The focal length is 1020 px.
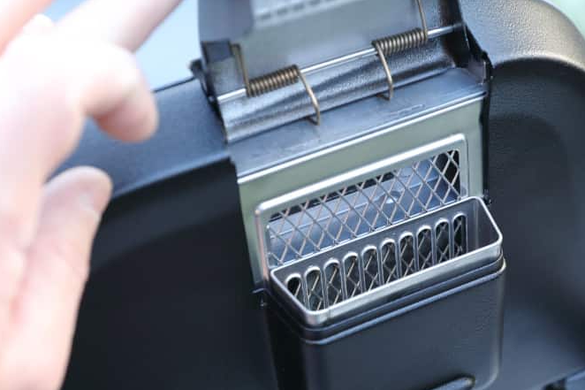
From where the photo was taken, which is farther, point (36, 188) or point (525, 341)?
point (525, 341)

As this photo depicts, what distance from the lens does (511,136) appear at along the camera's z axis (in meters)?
0.56

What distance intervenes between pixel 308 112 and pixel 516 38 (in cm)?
12

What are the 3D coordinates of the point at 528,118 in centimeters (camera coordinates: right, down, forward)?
(13, -4, 55)

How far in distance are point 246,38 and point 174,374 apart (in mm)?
185

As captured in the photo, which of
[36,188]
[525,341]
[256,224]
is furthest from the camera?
[525,341]

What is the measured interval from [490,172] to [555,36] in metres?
0.08

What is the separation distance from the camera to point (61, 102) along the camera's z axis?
1.33 ft

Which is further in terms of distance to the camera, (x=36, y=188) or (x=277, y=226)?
(x=277, y=226)

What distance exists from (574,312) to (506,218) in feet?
0.35

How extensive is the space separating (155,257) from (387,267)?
0.13 metres

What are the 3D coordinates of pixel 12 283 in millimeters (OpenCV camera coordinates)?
(-110, 35, 414)

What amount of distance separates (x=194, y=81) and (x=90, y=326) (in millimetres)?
132

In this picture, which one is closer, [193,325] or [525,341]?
[193,325]

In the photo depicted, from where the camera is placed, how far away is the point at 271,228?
1.75 ft

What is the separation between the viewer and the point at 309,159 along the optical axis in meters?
0.50

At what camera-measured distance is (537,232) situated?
0.60 metres

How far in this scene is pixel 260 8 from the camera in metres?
0.44

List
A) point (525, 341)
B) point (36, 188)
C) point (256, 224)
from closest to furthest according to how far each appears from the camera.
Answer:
point (36, 188)
point (256, 224)
point (525, 341)

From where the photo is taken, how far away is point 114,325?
0.51 m

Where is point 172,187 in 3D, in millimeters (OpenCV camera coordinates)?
(-56, -3, 482)

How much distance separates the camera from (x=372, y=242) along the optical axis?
533mm

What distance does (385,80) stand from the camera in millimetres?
523
